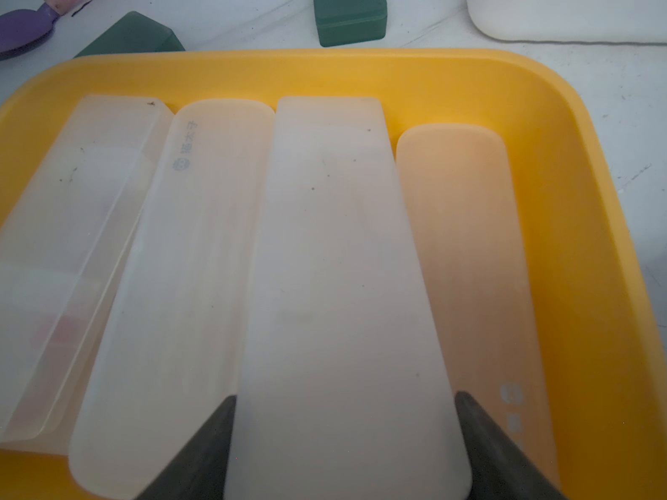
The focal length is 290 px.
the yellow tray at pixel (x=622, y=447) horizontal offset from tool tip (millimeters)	110 right
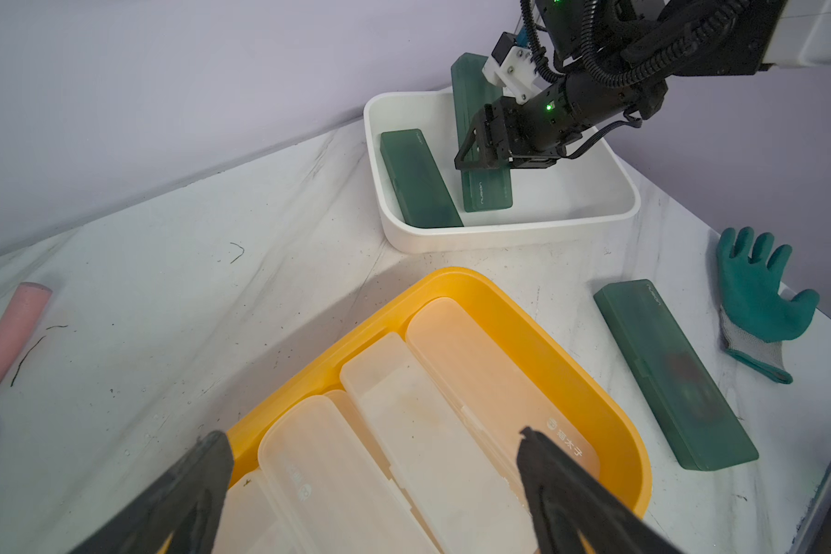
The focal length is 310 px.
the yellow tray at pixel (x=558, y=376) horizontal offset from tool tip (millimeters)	174 right
